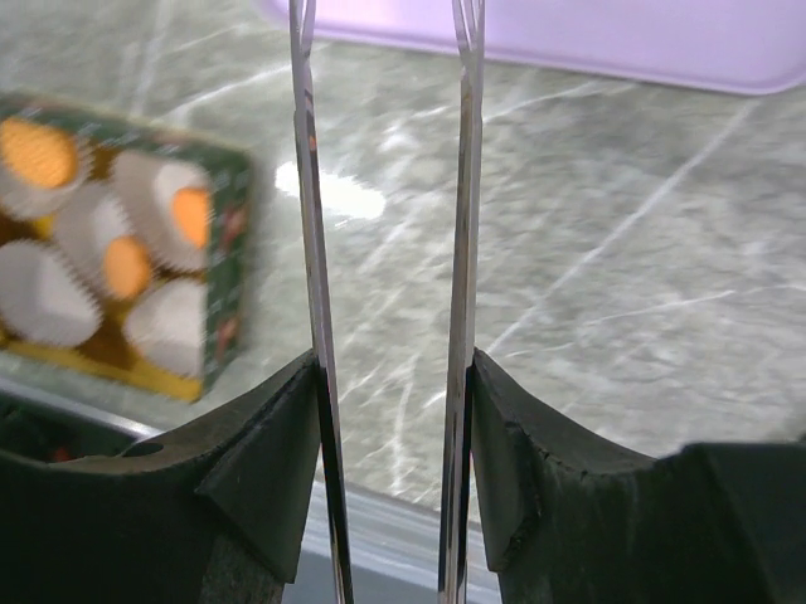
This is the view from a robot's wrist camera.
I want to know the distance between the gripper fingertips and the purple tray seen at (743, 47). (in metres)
From the fingertips, the distance to the purple tray seen at (743, 47) comes to 0.254 m.
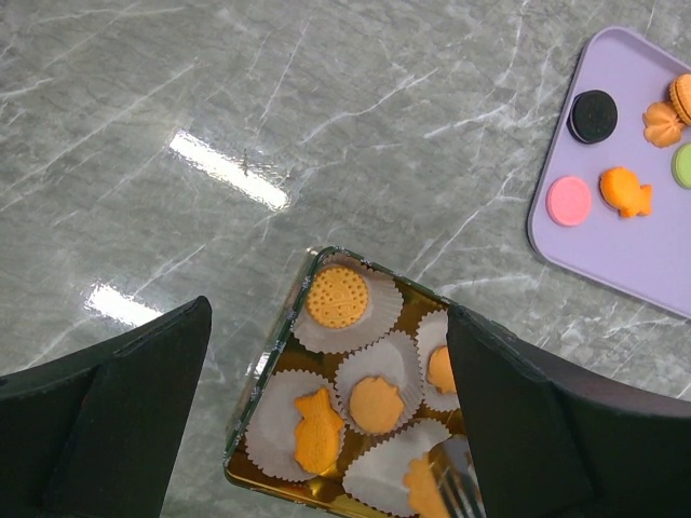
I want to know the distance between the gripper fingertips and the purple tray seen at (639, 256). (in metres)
From the fingertips, the distance to the purple tray seen at (639, 256) comes to 0.387 m.
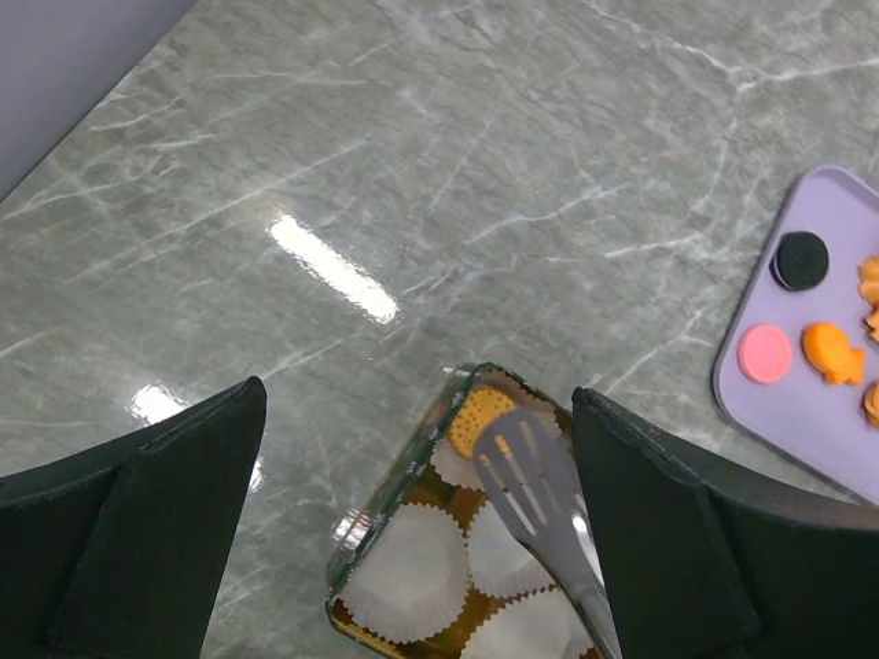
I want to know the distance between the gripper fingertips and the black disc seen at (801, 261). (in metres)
From the fingertips, the distance to the black disc seen at (801, 261) comes to 0.387 m.
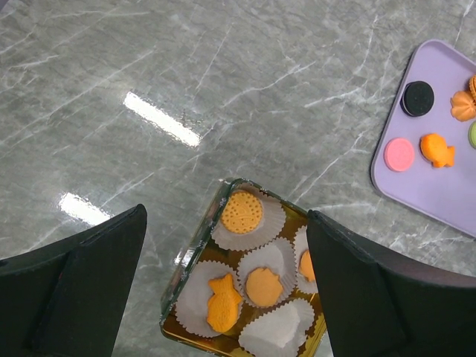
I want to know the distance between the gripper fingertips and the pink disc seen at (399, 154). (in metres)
From the fingertips, the distance to the pink disc seen at (399, 154) comes to 0.324 m.
